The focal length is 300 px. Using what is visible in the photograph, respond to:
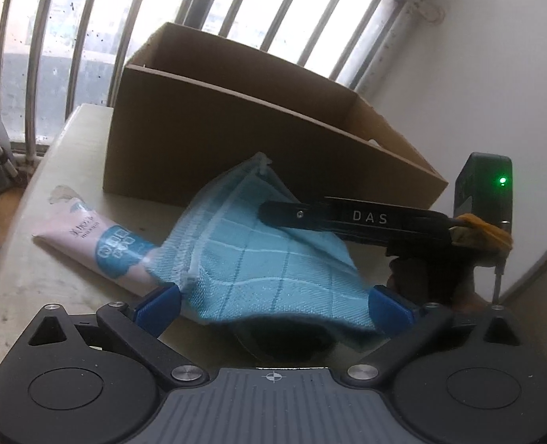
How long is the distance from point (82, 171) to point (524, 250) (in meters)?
0.75

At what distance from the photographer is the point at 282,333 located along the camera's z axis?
18.6cm

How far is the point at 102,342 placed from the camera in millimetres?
81

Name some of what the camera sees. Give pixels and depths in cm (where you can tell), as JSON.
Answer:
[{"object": "pink tube", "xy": [96, 244]}, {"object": "table", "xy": [37, 258]}, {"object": "barred window", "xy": [116, 16]}, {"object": "blue checked cloth", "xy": [259, 258]}, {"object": "cardboard box", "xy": [211, 143], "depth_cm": 23.9}]

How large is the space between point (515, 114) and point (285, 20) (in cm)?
62.9

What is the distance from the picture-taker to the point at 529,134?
43.5 cm

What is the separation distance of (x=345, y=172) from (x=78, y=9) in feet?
2.42

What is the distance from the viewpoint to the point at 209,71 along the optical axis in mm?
434

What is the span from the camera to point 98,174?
25.2 centimetres

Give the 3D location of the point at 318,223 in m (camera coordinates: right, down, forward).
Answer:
(0.028, 0.001, 0.188)

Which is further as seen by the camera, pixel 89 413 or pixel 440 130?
pixel 440 130

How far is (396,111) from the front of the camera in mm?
755

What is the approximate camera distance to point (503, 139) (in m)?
0.49

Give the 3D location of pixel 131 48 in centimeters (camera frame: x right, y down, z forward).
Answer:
(-36.6, -43.9, 60.1)

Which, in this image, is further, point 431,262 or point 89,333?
point 431,262

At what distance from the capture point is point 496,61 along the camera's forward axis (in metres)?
0.48

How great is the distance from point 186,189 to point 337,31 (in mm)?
769

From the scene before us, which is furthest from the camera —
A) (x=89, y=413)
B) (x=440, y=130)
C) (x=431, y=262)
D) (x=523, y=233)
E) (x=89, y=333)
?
(x=440, y=130)
